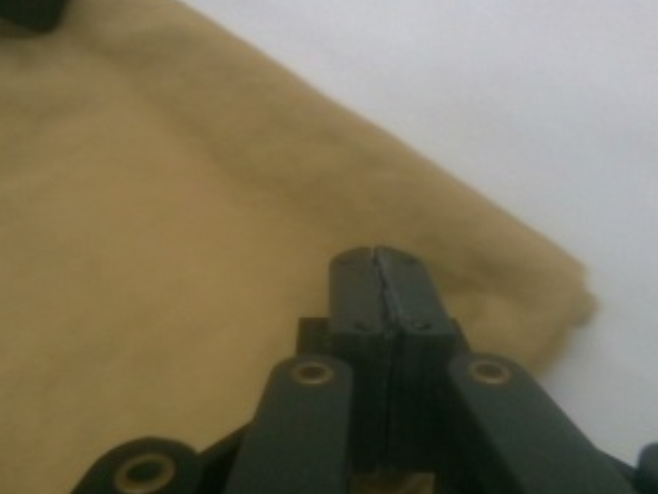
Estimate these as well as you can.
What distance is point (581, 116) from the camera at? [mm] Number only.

142

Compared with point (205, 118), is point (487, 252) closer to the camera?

yes

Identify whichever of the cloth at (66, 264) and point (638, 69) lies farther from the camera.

point (638, 69)

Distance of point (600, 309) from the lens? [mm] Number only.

120

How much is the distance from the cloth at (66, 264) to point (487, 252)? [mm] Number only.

86

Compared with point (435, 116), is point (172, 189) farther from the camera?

no

